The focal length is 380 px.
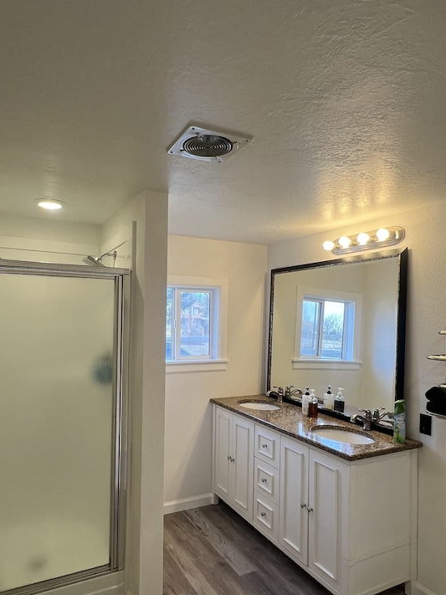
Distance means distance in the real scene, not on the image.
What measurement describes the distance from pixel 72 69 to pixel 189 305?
8.10 ft

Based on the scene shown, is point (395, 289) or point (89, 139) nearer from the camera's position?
point (89, 139)

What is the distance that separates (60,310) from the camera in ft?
6.97

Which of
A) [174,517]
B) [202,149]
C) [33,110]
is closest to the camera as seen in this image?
[33,110]

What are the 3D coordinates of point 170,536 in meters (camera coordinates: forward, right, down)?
(2.82, -0.40, 1.81)

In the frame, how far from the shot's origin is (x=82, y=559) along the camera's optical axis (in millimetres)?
2099

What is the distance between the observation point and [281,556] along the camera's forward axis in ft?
8.57

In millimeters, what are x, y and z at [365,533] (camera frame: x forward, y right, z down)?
(2111, 786, 1308)

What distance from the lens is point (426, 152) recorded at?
1609 mm

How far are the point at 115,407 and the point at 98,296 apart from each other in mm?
657

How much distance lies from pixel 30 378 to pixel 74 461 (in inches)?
21.3

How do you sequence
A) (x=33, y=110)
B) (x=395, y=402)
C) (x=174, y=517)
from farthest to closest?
(x=174, y=517) > (x=395, y=402) > (x=33, y=110)

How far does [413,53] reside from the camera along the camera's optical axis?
1016mm

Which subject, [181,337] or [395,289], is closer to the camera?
[395,289]

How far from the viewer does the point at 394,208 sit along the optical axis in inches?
95.7

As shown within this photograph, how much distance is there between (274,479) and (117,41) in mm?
2591

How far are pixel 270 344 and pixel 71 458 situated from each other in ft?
6.70

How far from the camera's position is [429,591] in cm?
219

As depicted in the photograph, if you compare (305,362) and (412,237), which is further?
(305,362)

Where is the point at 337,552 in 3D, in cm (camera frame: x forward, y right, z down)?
(211, 64, 142)

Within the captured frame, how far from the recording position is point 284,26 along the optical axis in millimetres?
917

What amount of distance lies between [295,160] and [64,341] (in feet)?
5.02

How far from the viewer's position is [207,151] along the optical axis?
1586 millimetres
